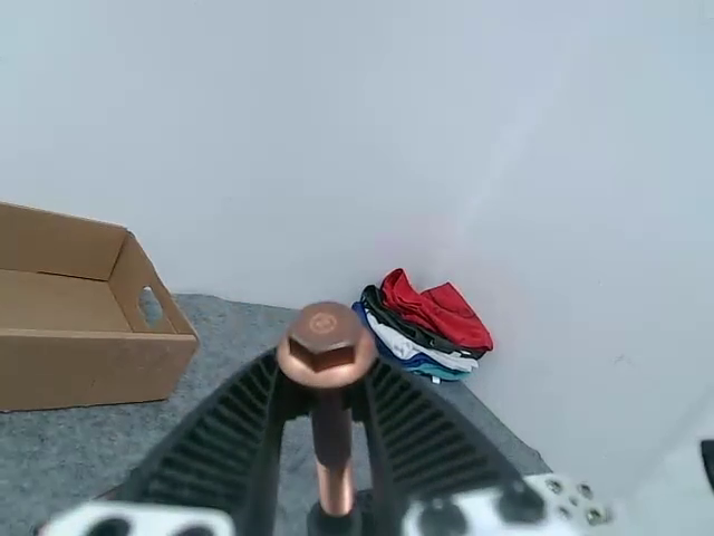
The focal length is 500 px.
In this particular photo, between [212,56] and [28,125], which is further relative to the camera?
[212,56]

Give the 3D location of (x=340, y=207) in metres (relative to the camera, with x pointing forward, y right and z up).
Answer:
(0.702, -0.021, 0.086)

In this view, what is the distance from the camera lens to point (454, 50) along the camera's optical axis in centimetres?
68.0

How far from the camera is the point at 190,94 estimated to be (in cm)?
51.1

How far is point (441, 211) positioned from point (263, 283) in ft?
1.062

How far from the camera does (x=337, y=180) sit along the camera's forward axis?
67.4 cm

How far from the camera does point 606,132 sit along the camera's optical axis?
714mm

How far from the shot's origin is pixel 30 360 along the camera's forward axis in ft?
1.068

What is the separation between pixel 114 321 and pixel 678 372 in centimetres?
64.0

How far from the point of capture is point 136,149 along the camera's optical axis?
1.663 feet

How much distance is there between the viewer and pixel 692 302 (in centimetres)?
61.0

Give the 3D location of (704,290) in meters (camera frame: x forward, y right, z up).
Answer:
(0.602, 0.417, -0.026)

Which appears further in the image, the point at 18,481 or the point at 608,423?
the point at 608,423

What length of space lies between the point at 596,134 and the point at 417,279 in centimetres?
35.5

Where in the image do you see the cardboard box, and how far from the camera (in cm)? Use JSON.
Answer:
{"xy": [78, 370], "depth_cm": 35.1}

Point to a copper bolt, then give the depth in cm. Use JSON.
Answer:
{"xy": [325, 347], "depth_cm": 11.1}

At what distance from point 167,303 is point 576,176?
1.938ft

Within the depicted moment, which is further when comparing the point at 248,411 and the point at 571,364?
the point at 571,364

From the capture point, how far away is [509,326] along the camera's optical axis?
784 millimetres
